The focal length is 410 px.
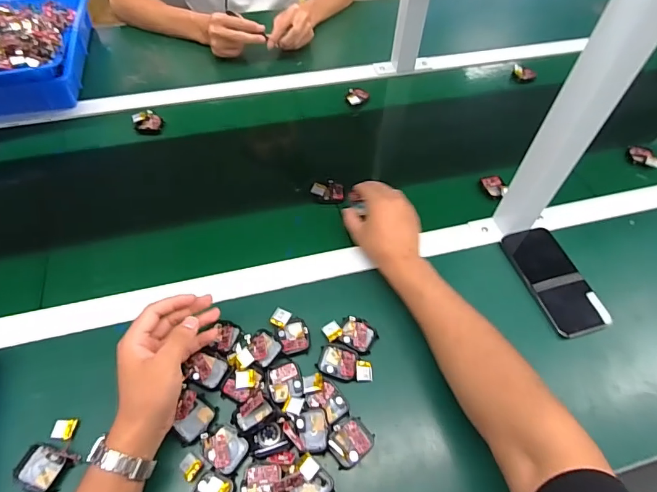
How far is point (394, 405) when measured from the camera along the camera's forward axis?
456mm

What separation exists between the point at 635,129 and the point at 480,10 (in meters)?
0.858

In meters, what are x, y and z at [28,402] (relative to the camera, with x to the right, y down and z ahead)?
(-0.319, 0.167, 0.435)

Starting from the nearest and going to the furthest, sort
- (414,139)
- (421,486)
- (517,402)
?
(517,402) < (421,486) < (414,139)

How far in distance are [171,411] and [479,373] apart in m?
0.298

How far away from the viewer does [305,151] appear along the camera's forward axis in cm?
132.8

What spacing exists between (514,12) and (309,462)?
178.2cm

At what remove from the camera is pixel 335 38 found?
1.055m

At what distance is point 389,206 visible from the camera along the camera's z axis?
50.7 cm

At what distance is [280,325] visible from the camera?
0.491 meters

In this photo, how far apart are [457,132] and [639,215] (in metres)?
0.612

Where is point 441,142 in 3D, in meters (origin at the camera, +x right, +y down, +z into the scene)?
(0.327, -0.300, 1.191)

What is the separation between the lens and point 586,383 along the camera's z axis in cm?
46.3

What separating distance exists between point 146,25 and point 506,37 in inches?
55.54

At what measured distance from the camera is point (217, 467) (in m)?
0.404

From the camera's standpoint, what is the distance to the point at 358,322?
19.61 inches

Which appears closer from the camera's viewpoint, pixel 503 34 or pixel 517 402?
pixel 517 402

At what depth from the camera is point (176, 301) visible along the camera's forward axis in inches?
16.57

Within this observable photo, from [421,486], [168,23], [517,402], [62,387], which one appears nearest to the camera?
[517,402]

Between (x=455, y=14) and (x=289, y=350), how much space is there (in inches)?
73.64

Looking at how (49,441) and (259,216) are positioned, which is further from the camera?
(259,216)

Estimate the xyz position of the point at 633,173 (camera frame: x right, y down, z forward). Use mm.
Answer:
(512, -122, 687)

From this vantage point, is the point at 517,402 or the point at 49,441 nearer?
the point at 517,402
